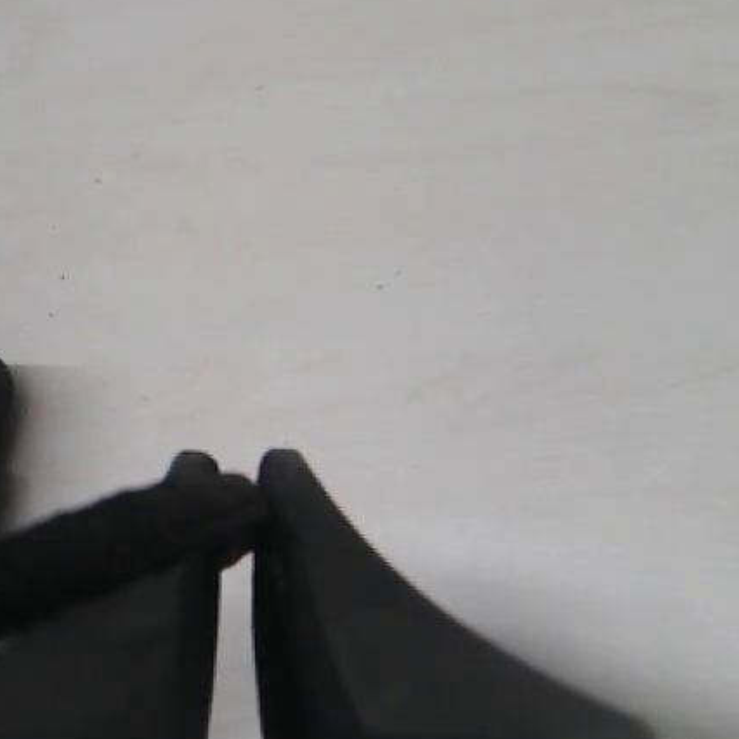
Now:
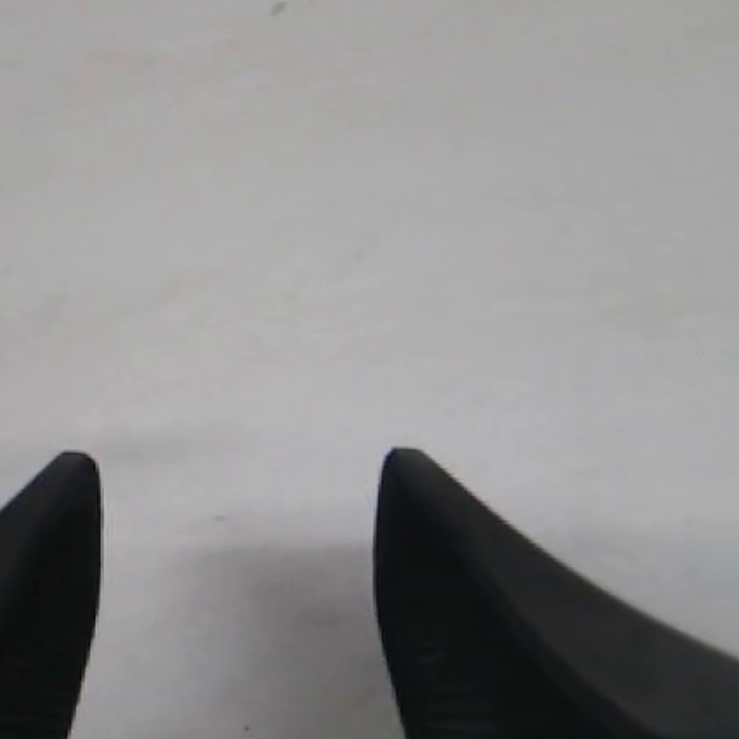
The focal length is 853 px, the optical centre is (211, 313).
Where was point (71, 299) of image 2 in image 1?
[561, 366]
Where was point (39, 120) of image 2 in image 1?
[532, 158]
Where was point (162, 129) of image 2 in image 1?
[700, 177]
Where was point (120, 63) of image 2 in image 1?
[645, 98]
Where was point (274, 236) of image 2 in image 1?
out of view
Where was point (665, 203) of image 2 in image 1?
out of view
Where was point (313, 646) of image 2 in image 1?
out of view
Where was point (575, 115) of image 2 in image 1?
out of view
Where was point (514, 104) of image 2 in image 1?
out of view
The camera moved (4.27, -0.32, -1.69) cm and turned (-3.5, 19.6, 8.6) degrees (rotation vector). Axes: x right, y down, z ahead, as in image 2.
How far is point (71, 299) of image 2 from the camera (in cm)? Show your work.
In image 1: (561, 366)
Lens distortion: small
With the camera's turn undone = (561, 366) rotated by (3.5, -19.6, -8.6) degrees = (252, 284)
Disparity in x = 252 - 71 = 181 px
Pixels from centre = 252 - 211 = 41 px
Depth = (focal length · move right - pixels from centre · move ahead) / disparity = (853 · 4.27 - 41 · (-1.69)) / 181 = (3642.31 - (-69.29)) / 181 = 3711.6 / 181 = 20.5 cm
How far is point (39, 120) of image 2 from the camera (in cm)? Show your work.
In image 1: (532, 158)
Lens distortion: small
With the camera's turn undone = (532, 158) rotated by (3.5, -19.6, -8.6) degrees = (201, 91)
Disparity in x = 201 - 39 = 162 px
Pixels from centre = 201 - 211 = -10 px
Depth = (focal length · move right - pixels from centre · move ahead) / disparity = (853 · 4.27 - (-10) · (-1.69)) / 162 = (3642.31 - 16.9) / 162 = 3625.41 / 162 = 22.4 cm
